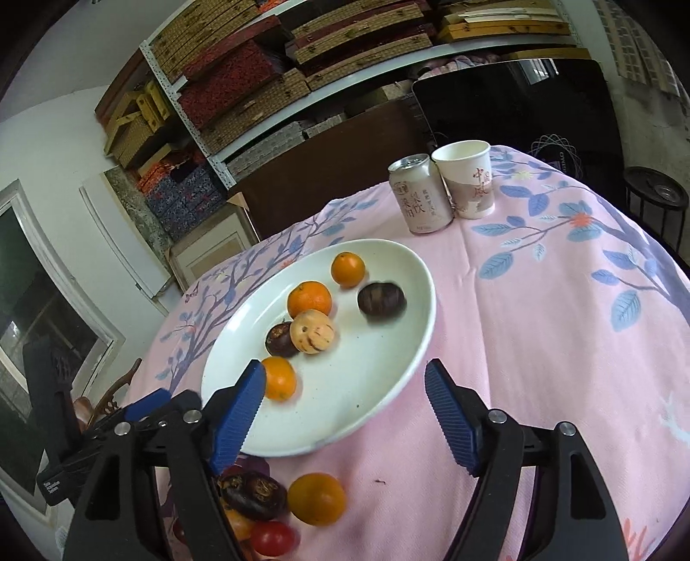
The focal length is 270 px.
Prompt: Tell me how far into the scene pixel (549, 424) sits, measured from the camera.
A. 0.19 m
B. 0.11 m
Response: B. 0.11 m

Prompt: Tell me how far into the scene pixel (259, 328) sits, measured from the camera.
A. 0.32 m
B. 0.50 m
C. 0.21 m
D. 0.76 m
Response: A. 0.32 m

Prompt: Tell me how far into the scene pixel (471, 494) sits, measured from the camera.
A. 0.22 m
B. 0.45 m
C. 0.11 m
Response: C. 0.11 m

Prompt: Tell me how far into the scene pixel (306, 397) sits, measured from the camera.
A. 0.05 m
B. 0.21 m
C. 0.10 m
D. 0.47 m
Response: B. 0.21 m

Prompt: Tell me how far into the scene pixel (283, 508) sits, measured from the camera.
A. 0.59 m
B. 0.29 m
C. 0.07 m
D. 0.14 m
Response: D. 0.14 m

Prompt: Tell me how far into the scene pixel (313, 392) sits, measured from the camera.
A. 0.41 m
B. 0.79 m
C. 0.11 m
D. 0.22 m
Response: D. 0.22 m

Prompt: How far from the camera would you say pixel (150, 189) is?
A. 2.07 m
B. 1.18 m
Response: B. 1.18 m

